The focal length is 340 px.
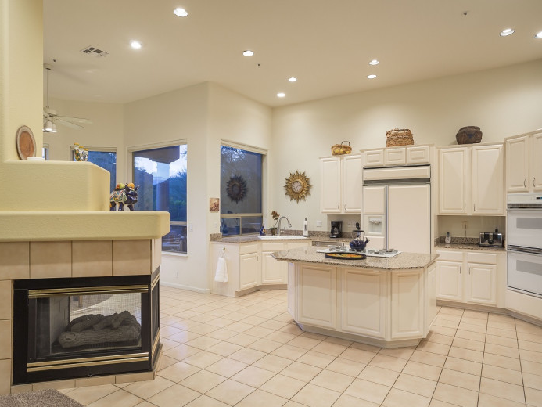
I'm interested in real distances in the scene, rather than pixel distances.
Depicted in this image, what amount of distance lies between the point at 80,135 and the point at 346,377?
6.14 metres

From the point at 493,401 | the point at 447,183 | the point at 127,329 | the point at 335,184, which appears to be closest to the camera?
the point at 493,401

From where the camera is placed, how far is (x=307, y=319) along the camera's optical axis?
3665 mm

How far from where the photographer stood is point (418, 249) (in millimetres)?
4830

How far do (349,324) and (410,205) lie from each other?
225cm

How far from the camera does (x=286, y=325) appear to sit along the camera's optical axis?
13.1 ft

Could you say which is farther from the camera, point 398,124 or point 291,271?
point 398,124

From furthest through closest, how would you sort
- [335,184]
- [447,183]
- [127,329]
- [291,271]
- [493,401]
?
[335,184] → [447,183] → [291,271] → [127,329] → [493,401]

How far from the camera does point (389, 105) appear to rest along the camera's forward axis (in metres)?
5.75

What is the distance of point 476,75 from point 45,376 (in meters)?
6.24

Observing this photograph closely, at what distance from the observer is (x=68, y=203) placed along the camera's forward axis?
8.82 feet

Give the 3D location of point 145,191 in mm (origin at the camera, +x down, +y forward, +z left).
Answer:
(-229, 6543, 2363)

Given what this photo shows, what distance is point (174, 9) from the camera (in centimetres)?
351

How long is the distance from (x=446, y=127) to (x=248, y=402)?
15.8 feet

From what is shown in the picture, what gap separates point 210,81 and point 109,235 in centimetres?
360

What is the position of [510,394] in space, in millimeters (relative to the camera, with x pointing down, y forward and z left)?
(1407, 2481, -1760)

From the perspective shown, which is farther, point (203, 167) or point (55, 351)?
point (203, 167)

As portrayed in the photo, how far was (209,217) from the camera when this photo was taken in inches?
218

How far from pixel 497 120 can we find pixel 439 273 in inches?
93.6

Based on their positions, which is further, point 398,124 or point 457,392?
point 398,124

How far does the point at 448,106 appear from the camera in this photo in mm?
5259

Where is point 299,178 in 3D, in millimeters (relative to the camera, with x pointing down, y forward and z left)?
(-489, 6602, -559)

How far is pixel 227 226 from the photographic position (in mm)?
6184
